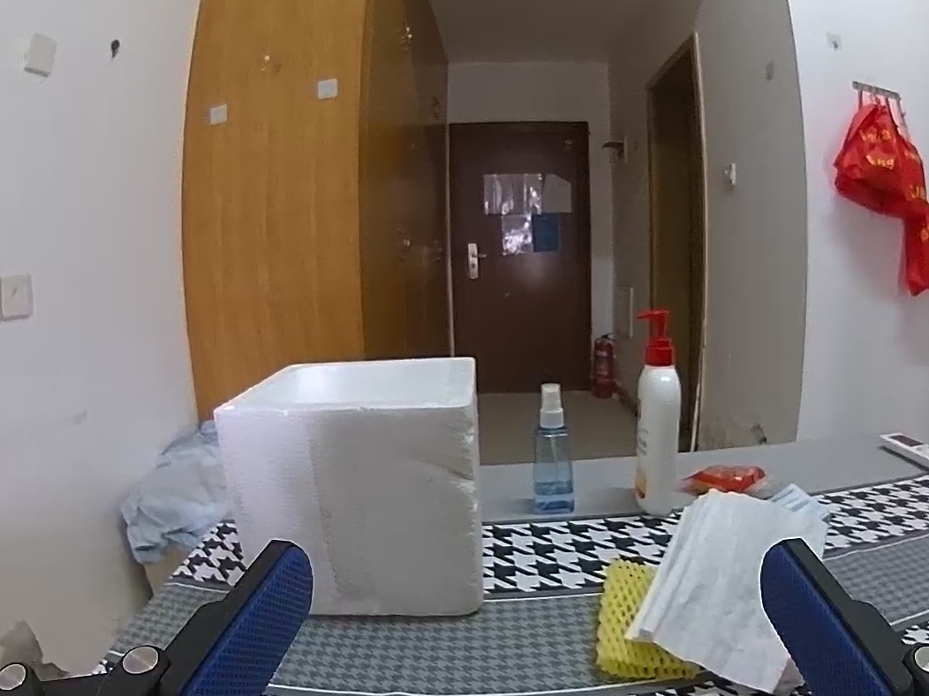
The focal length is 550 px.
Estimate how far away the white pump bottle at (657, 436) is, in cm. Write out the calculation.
Actual size ~ 19.9 cm
Edge pixels: (657, 513), (659, 309)
Apparent size = sqrt((659 - 657)**2 + (513 - 309)**2) = 204 px
Depth = focal length * actual size / apparent size = 550 * 19.9 / 204 = 53.7 cm
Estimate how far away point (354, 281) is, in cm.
144.2
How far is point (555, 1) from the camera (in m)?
2.616
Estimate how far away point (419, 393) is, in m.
0.484
